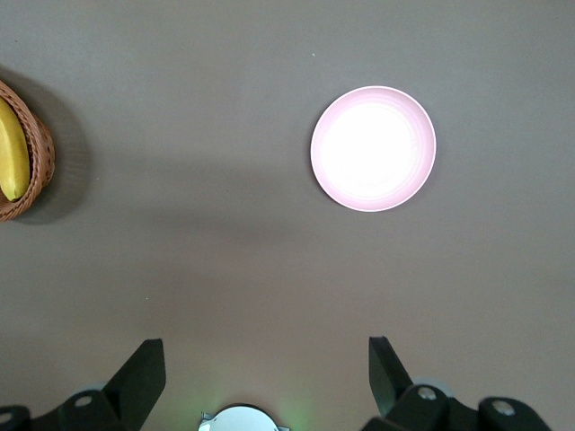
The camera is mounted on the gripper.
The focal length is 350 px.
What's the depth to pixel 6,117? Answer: Close to 545 millimeters.
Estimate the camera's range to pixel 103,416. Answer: Estimated at 94 millimeters.
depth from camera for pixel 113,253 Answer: The camera is 645 millimeters from pixel 113,253.
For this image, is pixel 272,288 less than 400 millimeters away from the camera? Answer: nope
